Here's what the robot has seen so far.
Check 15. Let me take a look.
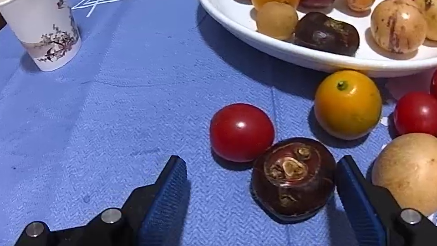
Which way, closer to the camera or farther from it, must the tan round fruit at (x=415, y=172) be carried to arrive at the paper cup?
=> farther
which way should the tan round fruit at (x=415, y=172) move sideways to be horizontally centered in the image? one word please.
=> left
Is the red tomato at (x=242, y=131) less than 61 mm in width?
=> yes
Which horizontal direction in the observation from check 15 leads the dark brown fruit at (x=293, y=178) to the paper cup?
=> left
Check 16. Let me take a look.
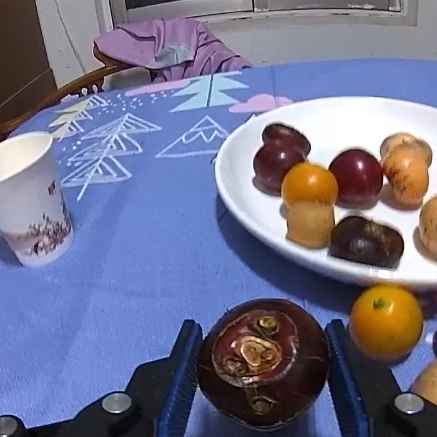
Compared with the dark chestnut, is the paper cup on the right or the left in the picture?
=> left
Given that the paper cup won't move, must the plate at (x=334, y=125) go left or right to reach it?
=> left
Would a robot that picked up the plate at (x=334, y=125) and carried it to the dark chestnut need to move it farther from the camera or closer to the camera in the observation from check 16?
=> closer
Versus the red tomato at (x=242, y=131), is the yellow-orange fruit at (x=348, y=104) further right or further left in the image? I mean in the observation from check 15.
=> right
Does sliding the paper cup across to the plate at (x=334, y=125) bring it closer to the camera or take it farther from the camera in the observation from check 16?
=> farther
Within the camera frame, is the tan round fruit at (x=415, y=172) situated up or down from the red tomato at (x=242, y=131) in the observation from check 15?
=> down
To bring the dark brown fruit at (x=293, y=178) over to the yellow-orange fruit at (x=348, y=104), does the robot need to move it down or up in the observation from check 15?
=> up
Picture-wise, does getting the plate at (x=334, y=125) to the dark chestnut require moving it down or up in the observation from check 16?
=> down
